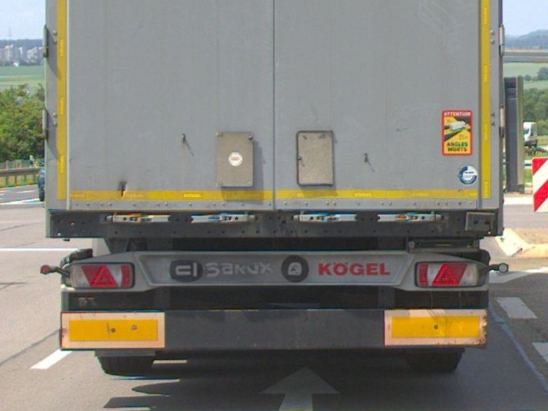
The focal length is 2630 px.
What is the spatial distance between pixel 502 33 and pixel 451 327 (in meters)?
1.67

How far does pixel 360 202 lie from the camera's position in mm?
14167

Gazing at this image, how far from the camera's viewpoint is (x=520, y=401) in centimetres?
1560

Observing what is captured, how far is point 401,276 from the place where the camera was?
1441cm

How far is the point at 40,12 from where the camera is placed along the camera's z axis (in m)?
14.2

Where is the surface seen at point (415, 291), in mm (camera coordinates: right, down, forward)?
(768, 467, 14279)

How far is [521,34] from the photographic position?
14.0 meters

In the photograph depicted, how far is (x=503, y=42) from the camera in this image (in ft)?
45.2

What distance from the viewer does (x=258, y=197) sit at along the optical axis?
46.5ft

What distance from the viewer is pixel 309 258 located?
17473 mm

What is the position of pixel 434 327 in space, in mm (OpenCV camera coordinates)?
(875, 659, 14350)

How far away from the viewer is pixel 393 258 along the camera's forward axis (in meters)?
16.8

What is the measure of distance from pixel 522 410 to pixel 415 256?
1211 millimetres

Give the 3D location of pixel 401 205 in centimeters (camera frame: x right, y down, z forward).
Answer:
(68, 0, 1413)

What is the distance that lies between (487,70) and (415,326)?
1.43 meters
